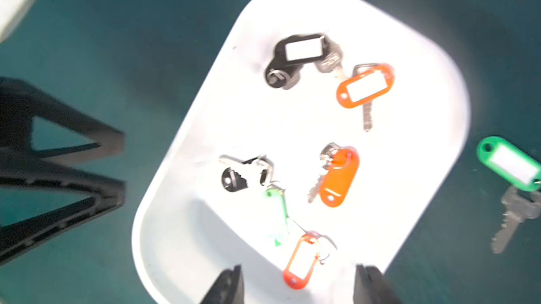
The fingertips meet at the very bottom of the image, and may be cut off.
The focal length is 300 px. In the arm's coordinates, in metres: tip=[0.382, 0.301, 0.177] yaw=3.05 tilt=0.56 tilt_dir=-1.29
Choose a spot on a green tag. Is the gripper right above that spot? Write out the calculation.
Green tag: at (517, 167)
Spot straight below the gripper: (334, 203)
Error right in the picture ≈ 0.136 m
Error up in the picture ≈ 0.032 m
Picture right, in the arm's axes = (cos(yaw), sin(yaw)) = (cos(3.05), sin(3.05)) = (-0.996, 0.091)
Picture up, in the arm's axes = (-sin(yaw), cos(yaw)) = (-0.091, -0.996)
Move = error right × picture right + error up × picture up = 0.136 × (-0.996, 0.091) + 0.032 × (-0.091, -0.996) = (-0.138, -0.019) m
Goal = tip + move = (0.382, 0.301) + (-0.138, -0.019) = (0.244, 0.282) m
Length of the move = √((-0.138)² + (-0.019)²) = 0.139 m
Lined up (within 0.02 m)? 0.139 ≥ 0.02, so no
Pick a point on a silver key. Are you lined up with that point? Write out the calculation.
Silver key: at (523, 209)
Spot straight below the gripper: (334, 203)
Error right in the picture ≈ 0.141 m
Error up in the picture ≈ 0.002 m
Picture right, in the arm's axes = (cos(yaw), sin(yaw)) = (cos(3.05), sin(3.05)) = (-0.996, 0.091)
Picture up, in the arm's axes = (-sin(yaw), cos(yaw)) = (-0.091, -0.996)
Move = error right × picture right + error up × picture up = 0.141 × (-0.996, 0.091) + 0.002 × (-0.091, -0.996) = (-0.141, 0.011) m
Goal = tip + move = (0.382, 0.301) + (-0.141, 0.011) = (0.241, 0.312) m
Length of the move = √((-0.141)² + 0.011²) = 0.141 m
Lined up (within 0.02 m)? 0.141 ≥ 0.02, so no
